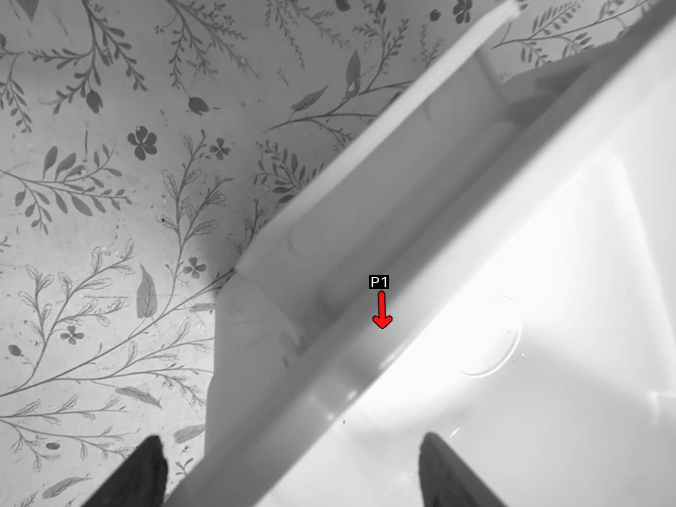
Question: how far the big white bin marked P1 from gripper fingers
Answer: ~5 centimetres

